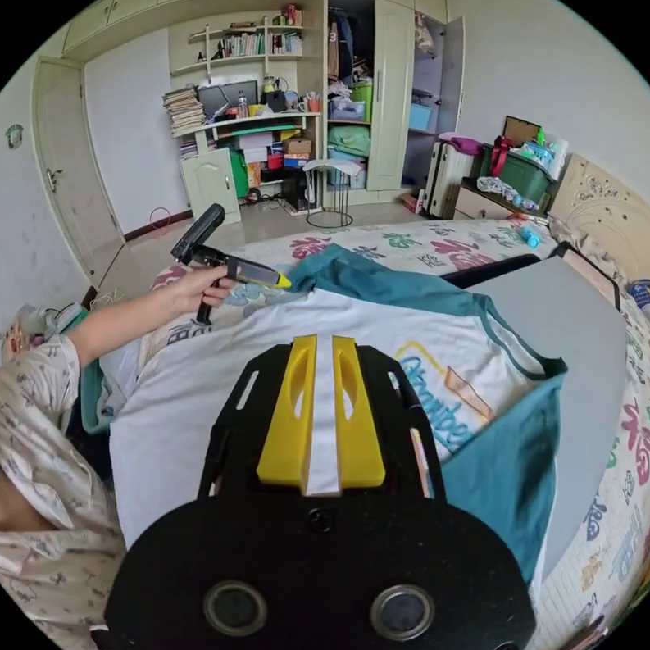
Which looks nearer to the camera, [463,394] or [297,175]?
[463,394]

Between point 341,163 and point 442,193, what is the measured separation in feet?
3.481

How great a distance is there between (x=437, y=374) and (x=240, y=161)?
2.671 meters

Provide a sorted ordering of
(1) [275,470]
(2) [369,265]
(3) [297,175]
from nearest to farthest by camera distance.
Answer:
(1) [275,470]
(2) [369,265]
(3) [297,175]

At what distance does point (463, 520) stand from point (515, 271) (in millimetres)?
865

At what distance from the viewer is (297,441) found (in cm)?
6.6

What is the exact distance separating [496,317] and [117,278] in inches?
113.50

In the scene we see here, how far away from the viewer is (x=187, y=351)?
37.8cm

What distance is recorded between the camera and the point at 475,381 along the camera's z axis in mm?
325

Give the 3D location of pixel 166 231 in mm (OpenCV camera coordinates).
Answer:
(-1997, -1228, 2441)

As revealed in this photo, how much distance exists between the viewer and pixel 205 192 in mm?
1916

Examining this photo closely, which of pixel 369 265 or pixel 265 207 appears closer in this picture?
pixel 369 265

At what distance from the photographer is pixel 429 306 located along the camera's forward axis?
0.449 metres

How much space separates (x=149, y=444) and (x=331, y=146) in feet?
9.168

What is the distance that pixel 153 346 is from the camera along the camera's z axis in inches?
16.35

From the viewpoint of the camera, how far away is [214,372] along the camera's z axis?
1.120ft

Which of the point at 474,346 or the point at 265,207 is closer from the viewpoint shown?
the point at 474,346

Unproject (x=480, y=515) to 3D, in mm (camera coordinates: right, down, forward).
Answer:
(195, 229, 185)

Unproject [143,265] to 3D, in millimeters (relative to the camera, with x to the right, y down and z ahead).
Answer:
(-1843, -647, 1905)

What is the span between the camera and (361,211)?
2.424 m

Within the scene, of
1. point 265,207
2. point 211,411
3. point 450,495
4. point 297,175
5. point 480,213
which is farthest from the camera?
point 265,207

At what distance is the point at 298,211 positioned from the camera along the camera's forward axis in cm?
230.9

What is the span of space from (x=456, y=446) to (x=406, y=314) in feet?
0.835
